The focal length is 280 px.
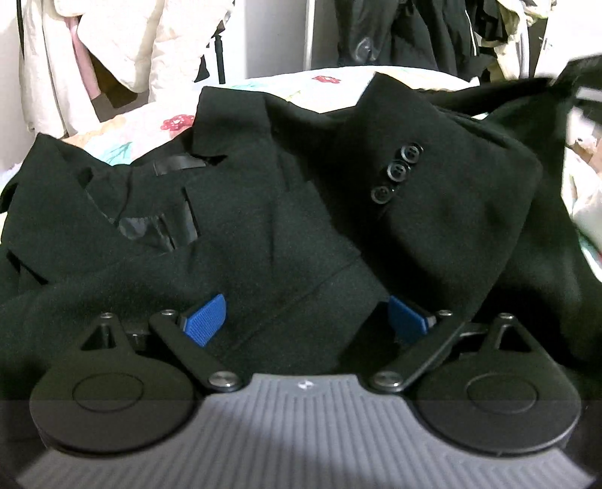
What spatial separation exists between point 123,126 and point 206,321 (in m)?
0.34

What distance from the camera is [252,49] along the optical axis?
881 millimetres

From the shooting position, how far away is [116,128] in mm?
304

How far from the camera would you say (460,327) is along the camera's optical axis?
8.5 centimetres

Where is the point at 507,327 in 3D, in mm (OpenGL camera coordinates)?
(71, -31, -78)

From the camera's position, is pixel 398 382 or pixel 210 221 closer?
pixel 398 382

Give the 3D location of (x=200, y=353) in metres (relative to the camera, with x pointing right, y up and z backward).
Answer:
(-0.031, -0.033, -0.074)

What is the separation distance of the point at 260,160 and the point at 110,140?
237 millimetres

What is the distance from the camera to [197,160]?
0.718 ft

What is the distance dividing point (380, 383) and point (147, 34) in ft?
2.29

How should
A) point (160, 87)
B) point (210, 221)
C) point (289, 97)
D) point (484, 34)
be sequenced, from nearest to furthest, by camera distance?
1. point (210, 221)
2. point (289, 97)
3. point (160, 87)
4. point (484, 34)

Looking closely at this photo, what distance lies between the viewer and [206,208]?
0.18 meters

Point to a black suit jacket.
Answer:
(285,210)

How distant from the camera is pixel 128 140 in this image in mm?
280

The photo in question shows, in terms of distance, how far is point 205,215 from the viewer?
181 mm

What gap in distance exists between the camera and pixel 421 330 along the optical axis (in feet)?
0.33

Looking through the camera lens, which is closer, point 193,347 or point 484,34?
point 193,347

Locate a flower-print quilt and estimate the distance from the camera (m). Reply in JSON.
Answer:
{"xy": [158, 124], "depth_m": 0.303}

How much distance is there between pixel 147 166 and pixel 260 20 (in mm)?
953
